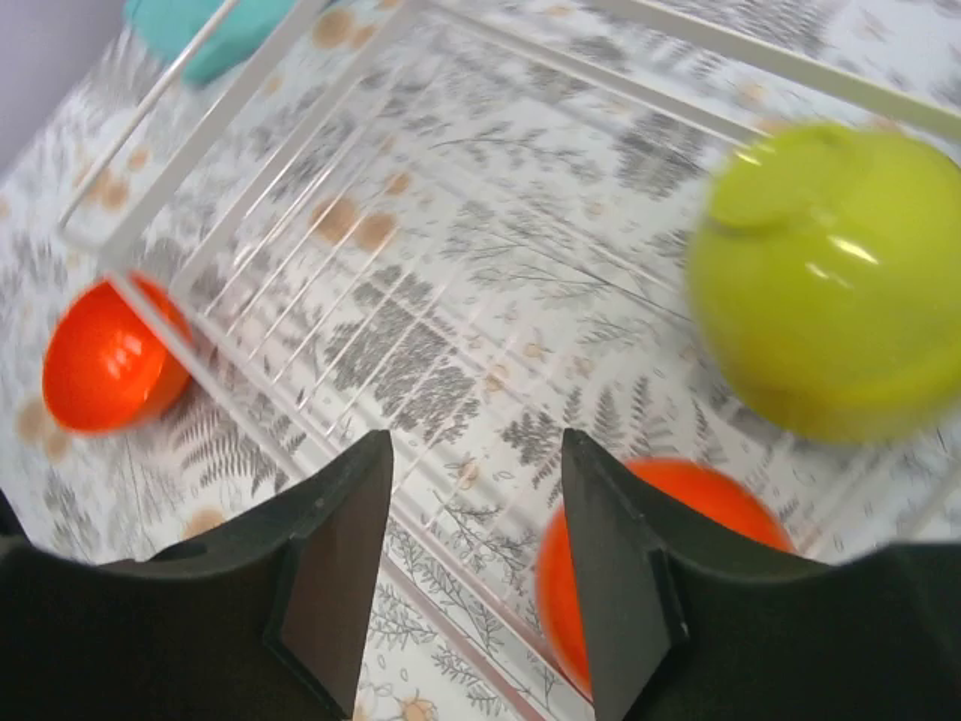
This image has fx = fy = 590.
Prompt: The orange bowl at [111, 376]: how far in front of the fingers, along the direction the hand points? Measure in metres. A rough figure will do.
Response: approx. 0.18m

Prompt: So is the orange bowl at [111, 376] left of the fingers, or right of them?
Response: left

